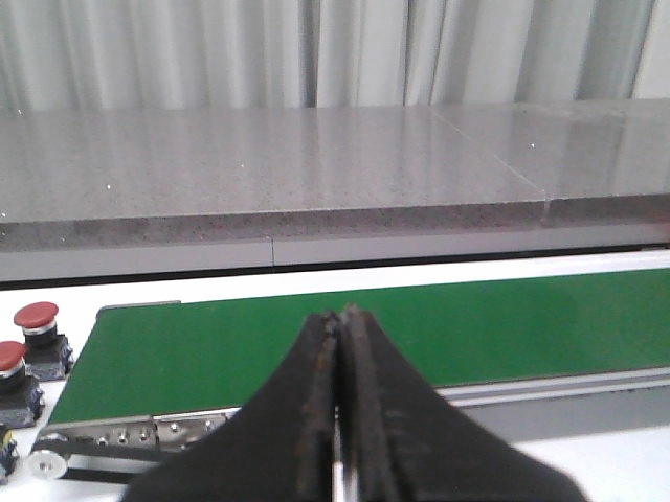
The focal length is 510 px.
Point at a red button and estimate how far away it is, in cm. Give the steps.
Pixel: (38, 314)
Opposite edges: (15, 315), (54, 315)
Size in the image = 54 − 15 = 39 px
Physical size ≈ 3.6 cm
Depth = focal length × physical size / size in the image = 510 × 3.6 / 39 = 47.1 cm
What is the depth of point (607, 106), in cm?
124.3
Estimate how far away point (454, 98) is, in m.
1.309
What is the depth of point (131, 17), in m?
1.160
